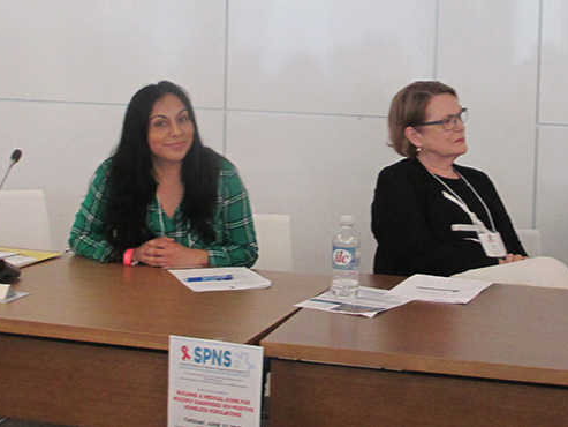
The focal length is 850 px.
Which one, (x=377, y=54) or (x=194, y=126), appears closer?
(x=194, y=126)

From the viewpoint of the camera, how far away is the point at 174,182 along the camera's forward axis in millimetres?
2807

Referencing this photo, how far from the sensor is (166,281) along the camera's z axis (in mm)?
2314

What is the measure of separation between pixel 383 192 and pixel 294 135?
1.02 metres

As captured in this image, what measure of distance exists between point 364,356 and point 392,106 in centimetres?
164

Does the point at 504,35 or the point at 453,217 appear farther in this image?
the point at 504,35

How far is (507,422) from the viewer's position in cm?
151

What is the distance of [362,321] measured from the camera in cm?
183

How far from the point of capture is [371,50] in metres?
3.70

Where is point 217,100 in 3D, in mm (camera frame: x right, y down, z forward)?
(-298, -507, 3884)

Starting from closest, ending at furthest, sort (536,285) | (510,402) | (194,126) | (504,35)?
1. (510,402)
2. (536,285)
3. (194,126)
4. (504,35)

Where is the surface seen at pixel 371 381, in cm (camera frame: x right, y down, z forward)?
(17, 32, 159)

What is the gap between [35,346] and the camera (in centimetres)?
184

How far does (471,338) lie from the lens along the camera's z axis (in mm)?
1680

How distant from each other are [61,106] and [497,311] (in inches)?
106

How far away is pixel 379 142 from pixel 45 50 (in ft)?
5.28

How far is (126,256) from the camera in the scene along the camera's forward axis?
8.52 feet

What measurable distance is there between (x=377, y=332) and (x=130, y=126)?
135 cm

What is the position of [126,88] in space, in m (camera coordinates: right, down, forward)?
(-0.72, -0.57, 3.98)

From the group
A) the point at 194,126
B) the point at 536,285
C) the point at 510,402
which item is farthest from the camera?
the point at 194,126

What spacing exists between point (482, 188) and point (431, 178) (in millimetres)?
216

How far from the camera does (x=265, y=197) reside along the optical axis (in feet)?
12.8

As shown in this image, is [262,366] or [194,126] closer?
[262,366]
